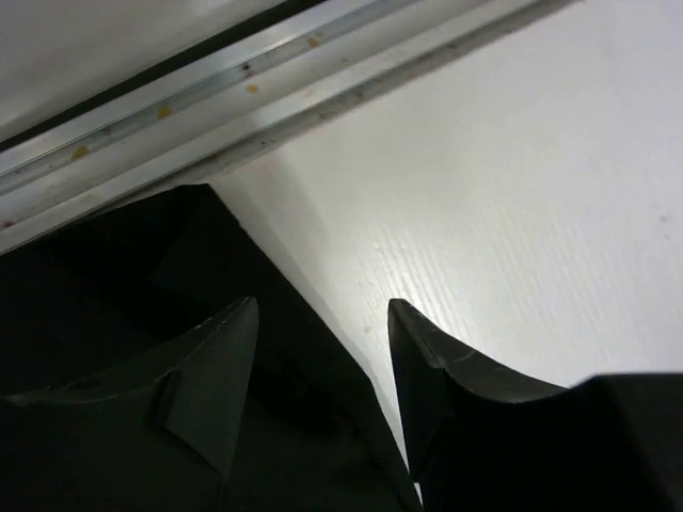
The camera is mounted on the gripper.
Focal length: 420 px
From the lens, the point at (368,213) is about 207 millimetres away.
The estimated distance from the point at (3,197) to the point at (443,286) is 239 millimetres.
The 3D distance between the point at (368,213) and the point at (630,146) comes to 146 millimetres.
Measured from the camera, the point at (443,286) is 221 millimetres away.
The picture puts the point at (267,110) at a depth of 209 millimetres.
The distance of the point at (280,363) from the point at (502,139) is about 160 millimetres.
The depth of the point at (502,139) is 210 millimetres.
